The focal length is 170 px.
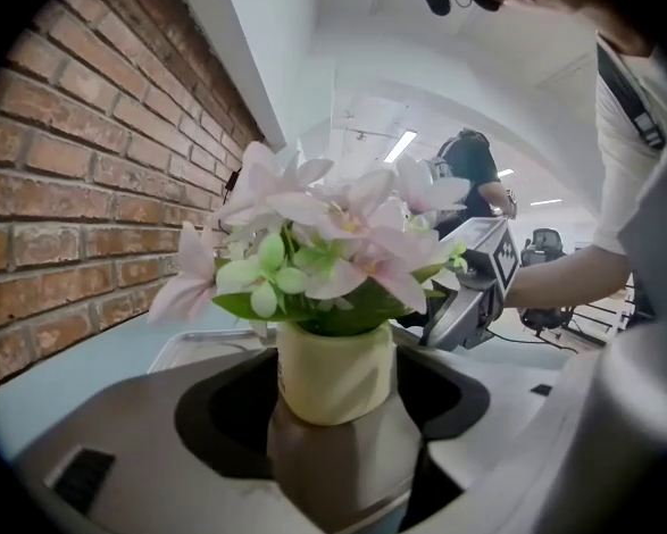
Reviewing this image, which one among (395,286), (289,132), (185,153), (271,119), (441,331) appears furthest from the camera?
(289,132)

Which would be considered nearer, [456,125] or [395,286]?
[395,286]

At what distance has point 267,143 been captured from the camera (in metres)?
0.722

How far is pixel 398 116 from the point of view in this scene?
2037 millimetres

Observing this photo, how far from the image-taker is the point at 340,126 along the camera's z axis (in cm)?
242.6

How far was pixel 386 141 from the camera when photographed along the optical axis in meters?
2.745

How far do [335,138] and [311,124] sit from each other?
2650 mm

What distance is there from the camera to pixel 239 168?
1.882 ft

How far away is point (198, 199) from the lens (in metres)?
0.382

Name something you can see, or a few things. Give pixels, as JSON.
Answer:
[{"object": "person", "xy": [469, 166]}, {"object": "pale yellow pot", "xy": [335, 370]}]

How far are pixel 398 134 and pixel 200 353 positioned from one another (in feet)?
11.889

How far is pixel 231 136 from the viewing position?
1.523 ft

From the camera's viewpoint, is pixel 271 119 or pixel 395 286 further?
pixel 271 119

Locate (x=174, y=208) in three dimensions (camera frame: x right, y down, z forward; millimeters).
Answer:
(-373, -137, 301)

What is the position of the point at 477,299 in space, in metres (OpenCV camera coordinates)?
(0.141, 0.032, 0.138)

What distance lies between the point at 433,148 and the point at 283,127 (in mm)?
3409

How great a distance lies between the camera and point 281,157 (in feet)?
2.470

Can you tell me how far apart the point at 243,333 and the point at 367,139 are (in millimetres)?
3631
